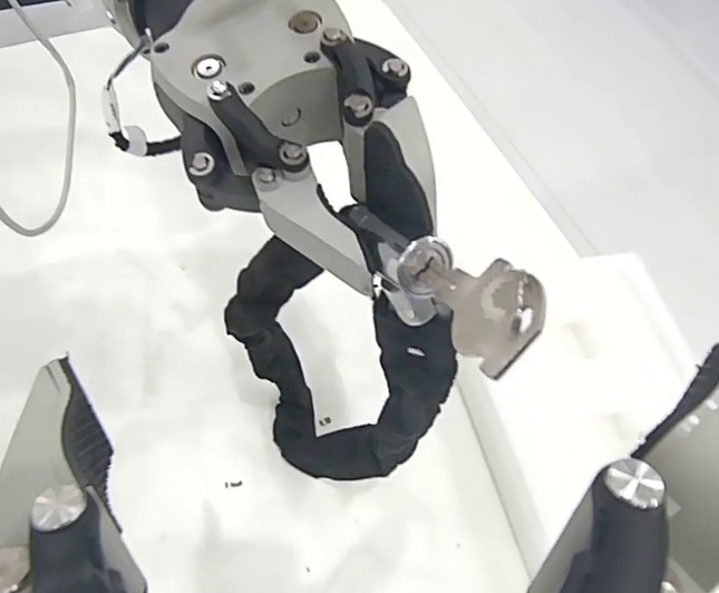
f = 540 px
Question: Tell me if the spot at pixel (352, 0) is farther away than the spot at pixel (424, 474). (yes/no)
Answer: Yes

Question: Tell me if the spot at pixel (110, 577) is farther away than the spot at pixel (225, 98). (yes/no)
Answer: No

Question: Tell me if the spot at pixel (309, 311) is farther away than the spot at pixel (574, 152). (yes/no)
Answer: No

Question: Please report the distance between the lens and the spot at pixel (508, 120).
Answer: 1.569m

